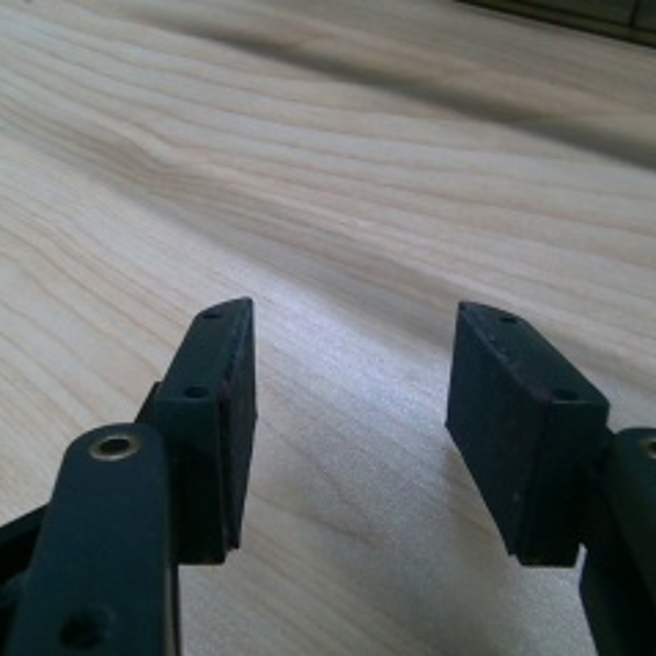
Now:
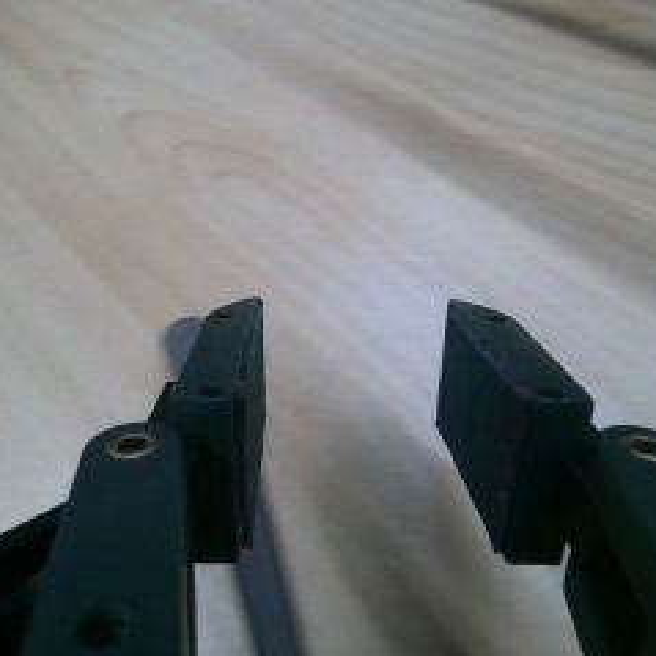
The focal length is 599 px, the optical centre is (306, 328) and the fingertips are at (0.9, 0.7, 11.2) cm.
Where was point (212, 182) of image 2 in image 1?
out of view
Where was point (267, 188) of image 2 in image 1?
out of view
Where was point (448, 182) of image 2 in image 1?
[145, 213]
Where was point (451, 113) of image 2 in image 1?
[153, 145]
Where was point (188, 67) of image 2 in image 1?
out of view
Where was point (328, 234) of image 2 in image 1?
[30, 282]
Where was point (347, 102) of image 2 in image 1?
[59, 147]
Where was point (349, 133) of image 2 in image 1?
[59, 176]
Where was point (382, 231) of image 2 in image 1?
[81, 271]
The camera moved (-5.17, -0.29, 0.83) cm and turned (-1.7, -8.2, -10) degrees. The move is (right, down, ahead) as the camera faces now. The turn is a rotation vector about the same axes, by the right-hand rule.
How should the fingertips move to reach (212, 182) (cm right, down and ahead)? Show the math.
Same point in image 1: out of view, so can't triangulate
Estimated depth ≈ 17.6 cm
Right of the camera = (x − centre x) × depth / focal length = (212 − 306) × 17.6 / 599 = -2.8 cm
Down from the camera = (y − centre y) × depth / focal length = (182 − 328) × 17.6 / 599 = -4.3 cm
From the fingertips = (right, down, depth) − fingertips = (-2.8, -4.3, 17.6) − (0.9, 0.7, 11.2) = (-3.7, -5.0, 6.4) cm
Is that point where the fingertips would close? no
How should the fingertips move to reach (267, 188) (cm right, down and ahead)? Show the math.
Same point in image 1: out of view, so can't triangulate
Estimated depth ≈ 17.0 cm
Right of the camera = (x − centre x) × depth / focal length = (267 − 306) × 17.0 / 599 = -1.1 cm
Down from the camera = (y − centre y) × depth / focal length = (188 − 328) × 17.0 / 599 = -4.0 cm
From the fingertips = (right, down, depth) − fingertips = (-1.1, -4.0, 17.0) − (0.9, 0.7, 11.2) = (-2.0, -4.7, 5.8) cm
Is that point where the fingertips would close? no
